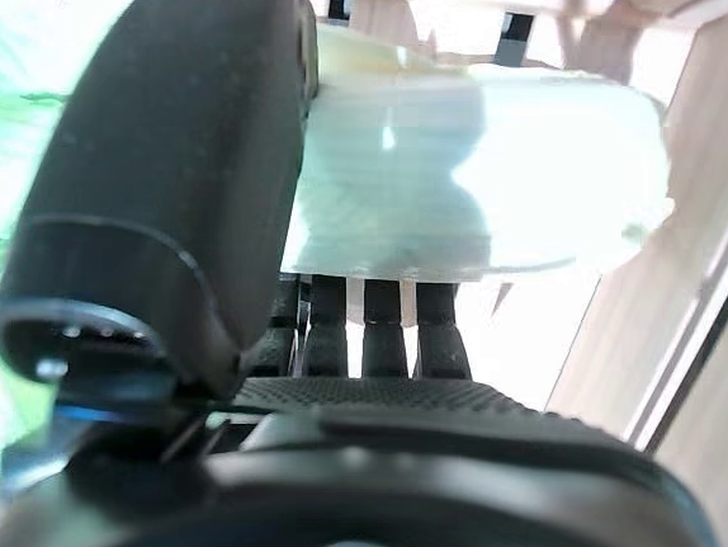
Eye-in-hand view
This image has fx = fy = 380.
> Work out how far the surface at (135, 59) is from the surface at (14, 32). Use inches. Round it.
8 in.
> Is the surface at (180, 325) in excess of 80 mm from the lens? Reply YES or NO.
NO.
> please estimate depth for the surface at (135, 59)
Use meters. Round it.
0.06 m.
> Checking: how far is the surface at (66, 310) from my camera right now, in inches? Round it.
2 in.
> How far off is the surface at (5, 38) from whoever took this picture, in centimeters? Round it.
18 cm.
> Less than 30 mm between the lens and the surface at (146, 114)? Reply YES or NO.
NO.
